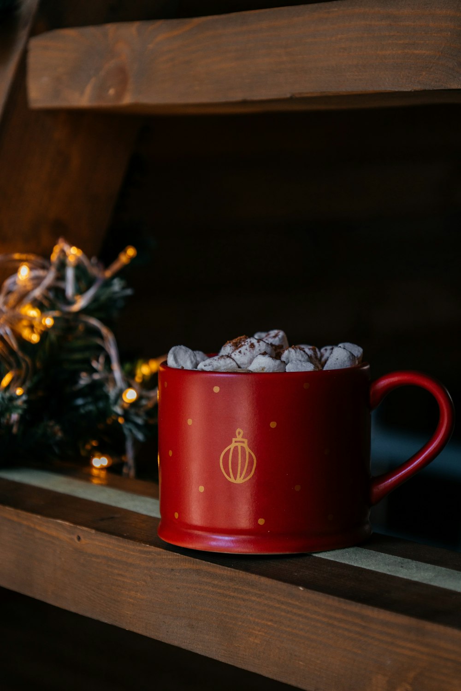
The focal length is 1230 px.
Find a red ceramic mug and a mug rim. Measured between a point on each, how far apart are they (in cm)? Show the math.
Red ceramic mug: pixel (276, 458), depth ≈ 51.5 cm
Mug rim: pixel (267, 374), depth ≈ 51.4 cm
Offset across the image ≈ 3.5 cm
Depth offset = 51.5 - 51.4 = 0.1 cm
Straight-line distance = √(offset across the image² + depth offset²) = √(3.5² + 0.1²) = 3.5 cm
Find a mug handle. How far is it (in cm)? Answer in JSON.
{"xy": [428, 447], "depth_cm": 53.0}
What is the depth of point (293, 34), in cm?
56.1
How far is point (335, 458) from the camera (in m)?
0.52
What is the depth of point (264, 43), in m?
0.57
